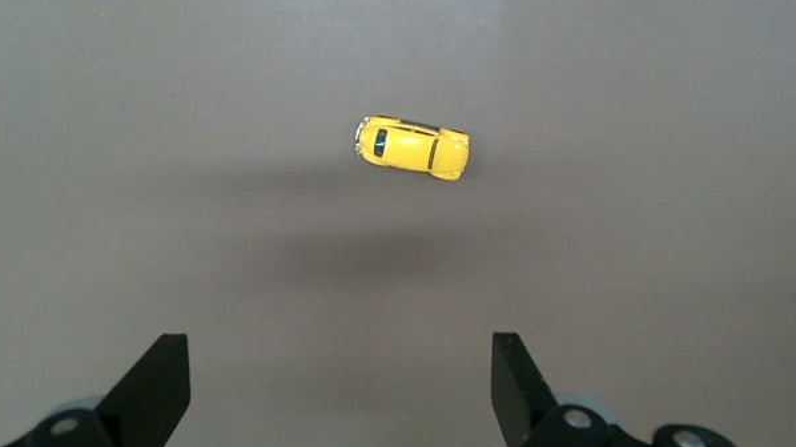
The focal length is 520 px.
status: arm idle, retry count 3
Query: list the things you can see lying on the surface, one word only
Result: car
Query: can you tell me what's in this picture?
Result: a small yellow toy car sits on a plain grayish surface, with two black gripper fingers at the bottom edge.
Query: Is the car at x=409, y=145 less than 14 cm from the gripper's fingertips? True or false?
Result: false
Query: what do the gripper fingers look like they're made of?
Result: they look like black plastic with metal screws or pins.
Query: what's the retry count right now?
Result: the retry count is 3.
